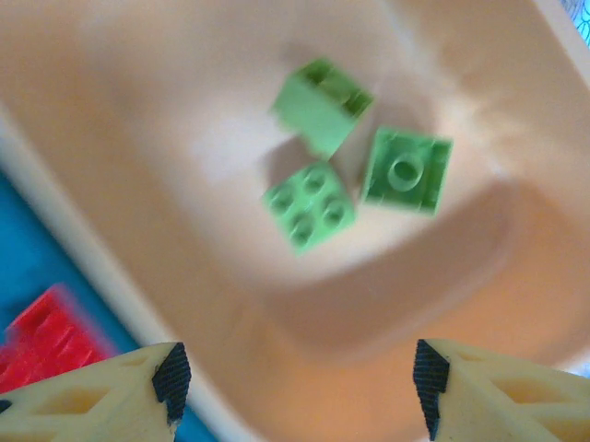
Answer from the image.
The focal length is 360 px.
**distance camera the orange bin @ [369, 368]
Answer in cm. Round it. Number only.**
17

**distance camera pixel [450, 44]
Answer in cm. Round it. Number only.**
15

**distance camera pixel [176, 98]
Answer in cm. Round it. Number only.**
18

